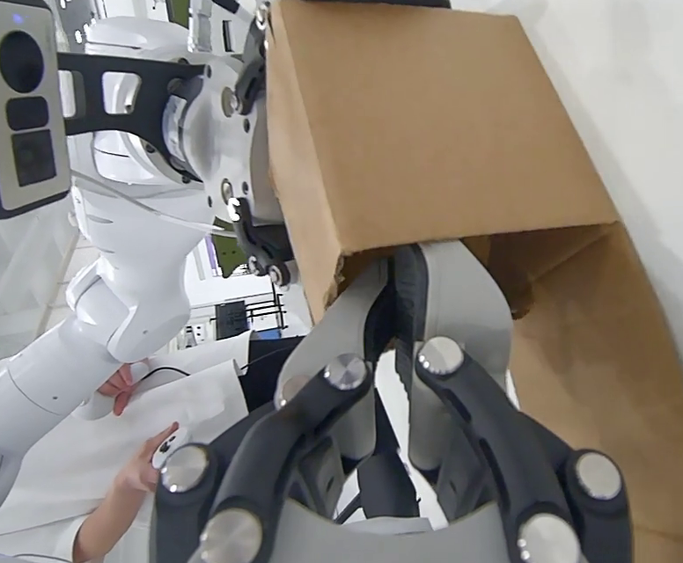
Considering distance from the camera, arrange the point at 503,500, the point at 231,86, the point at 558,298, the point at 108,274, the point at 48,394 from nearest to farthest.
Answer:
the point at 503,500 → the point at 558,298 → the point at 231,86 → the point at 108,274 → the point at 48,394

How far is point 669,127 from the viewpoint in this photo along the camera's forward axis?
0.081 metres

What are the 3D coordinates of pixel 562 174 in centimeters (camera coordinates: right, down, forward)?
(6.1, -3.0, 10.6)

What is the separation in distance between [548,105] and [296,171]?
79 millimetres

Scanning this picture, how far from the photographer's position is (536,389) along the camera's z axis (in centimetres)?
15.3

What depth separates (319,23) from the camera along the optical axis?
11.8 cm

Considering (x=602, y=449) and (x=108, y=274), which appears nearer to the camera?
(x=602, y=449)

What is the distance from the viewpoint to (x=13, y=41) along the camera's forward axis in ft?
0.436

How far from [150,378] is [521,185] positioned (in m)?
0.863

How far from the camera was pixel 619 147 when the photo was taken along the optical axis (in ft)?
0.315

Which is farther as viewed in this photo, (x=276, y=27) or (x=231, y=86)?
(x=231, y=86)

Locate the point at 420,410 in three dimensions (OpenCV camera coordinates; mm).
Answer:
(16, 26, 87)

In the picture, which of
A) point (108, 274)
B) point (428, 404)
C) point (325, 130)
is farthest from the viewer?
point (108, 274)

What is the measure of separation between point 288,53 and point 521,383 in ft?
0.473

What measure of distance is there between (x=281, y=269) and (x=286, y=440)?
0.120 meters

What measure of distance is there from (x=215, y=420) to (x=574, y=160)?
830mm

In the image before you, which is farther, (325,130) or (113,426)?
(113,426)

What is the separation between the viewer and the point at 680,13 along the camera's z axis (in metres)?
0.071

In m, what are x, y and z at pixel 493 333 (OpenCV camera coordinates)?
(0.035, 0.012, 0.095)

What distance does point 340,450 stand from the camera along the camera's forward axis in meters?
0.085

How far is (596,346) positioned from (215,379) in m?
0.819

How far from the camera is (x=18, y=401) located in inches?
19.97

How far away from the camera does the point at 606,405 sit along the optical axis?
0.390ft
